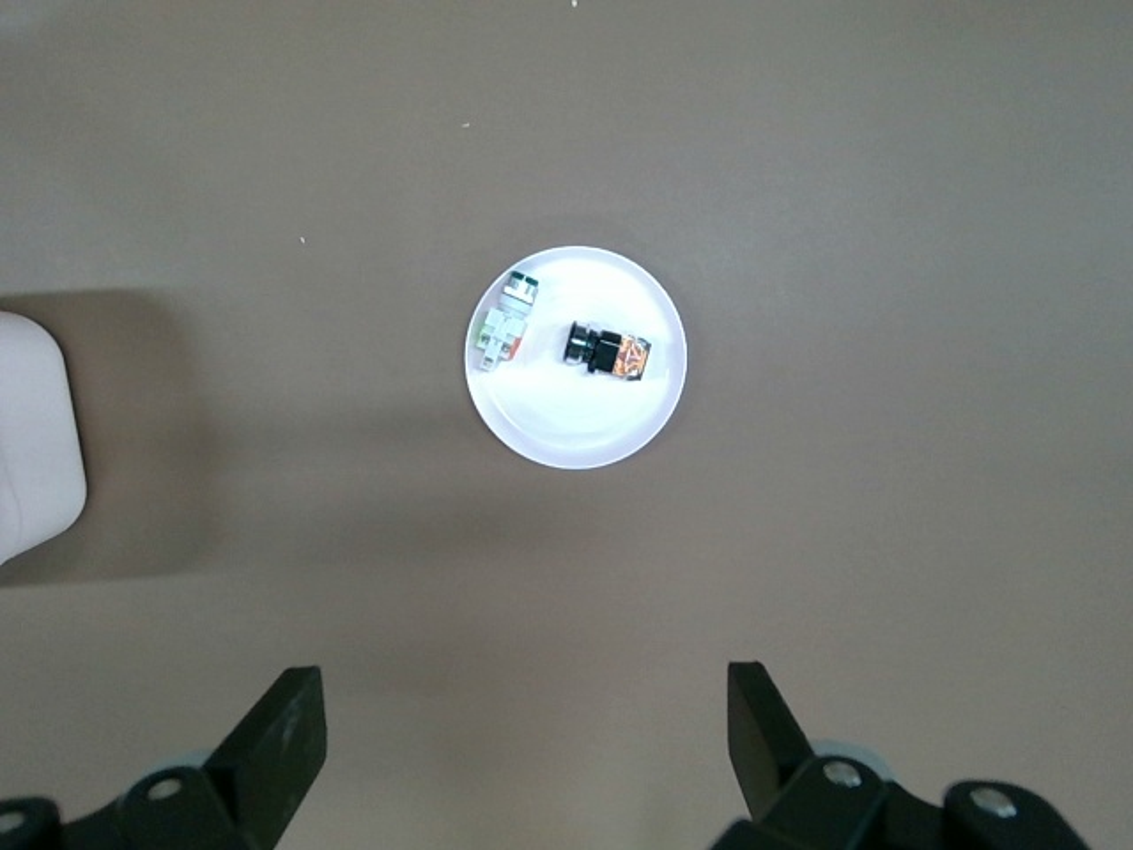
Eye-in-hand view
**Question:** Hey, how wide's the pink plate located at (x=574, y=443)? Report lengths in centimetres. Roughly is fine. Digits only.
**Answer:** 19

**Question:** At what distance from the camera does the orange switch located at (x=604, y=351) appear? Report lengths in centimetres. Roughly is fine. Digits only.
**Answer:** 56

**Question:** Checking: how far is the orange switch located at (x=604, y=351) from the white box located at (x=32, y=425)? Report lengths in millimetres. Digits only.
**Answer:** 456

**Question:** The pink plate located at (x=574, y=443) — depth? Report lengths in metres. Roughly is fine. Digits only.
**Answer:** 0.60

